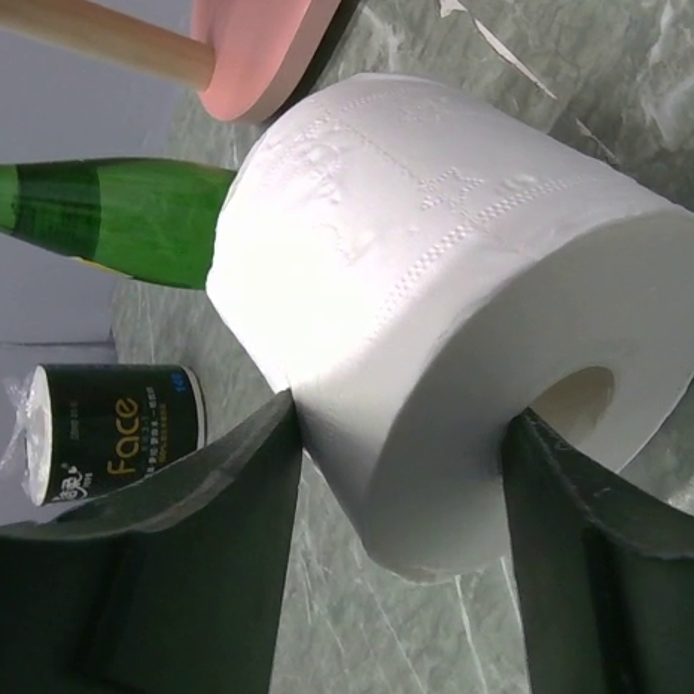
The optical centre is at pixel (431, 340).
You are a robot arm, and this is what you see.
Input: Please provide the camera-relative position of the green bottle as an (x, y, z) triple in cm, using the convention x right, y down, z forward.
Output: (-14.4, -6.0, 27.9)
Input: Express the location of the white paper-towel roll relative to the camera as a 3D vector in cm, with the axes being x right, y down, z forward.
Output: (-0.1, -1.5, 11.3)
